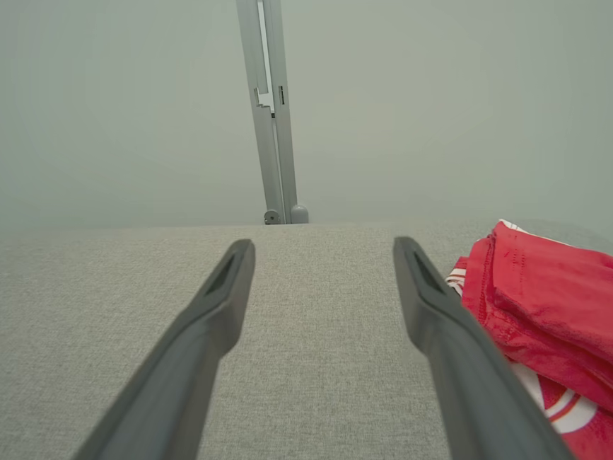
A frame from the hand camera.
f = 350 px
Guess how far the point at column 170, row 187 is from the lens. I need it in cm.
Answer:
Around 79.4 centimeters.
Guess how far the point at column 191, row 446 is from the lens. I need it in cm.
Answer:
Around 6.6 centimeters.
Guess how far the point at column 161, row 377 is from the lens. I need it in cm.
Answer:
Around 6.7 centimeters.
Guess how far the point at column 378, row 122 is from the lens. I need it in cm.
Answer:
Around 70.8 centimeters.
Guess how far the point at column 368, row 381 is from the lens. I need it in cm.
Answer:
Around 24.4 centimeters.
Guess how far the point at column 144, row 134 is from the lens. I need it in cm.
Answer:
Around 73.8 centimeters.
